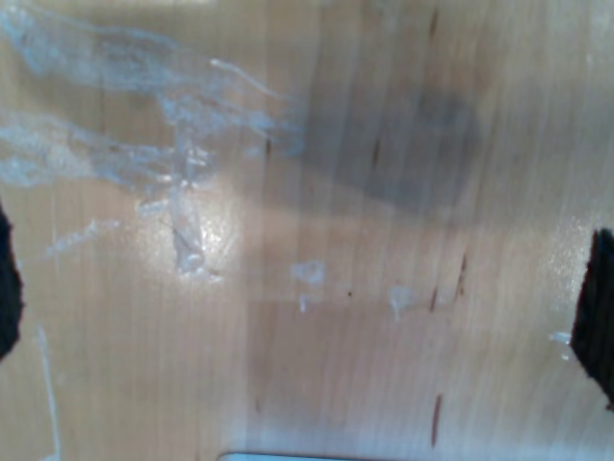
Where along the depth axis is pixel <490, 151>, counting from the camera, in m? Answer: 0.108 m or so.
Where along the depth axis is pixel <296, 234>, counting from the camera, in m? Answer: 0.117 m or so.
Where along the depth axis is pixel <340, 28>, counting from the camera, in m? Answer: 0.099 m or so.
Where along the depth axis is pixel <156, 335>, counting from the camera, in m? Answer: 0.130 m or so.
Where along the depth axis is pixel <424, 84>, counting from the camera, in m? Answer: 0.103 m or so.
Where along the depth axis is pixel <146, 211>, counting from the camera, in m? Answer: 0.117 m or so.
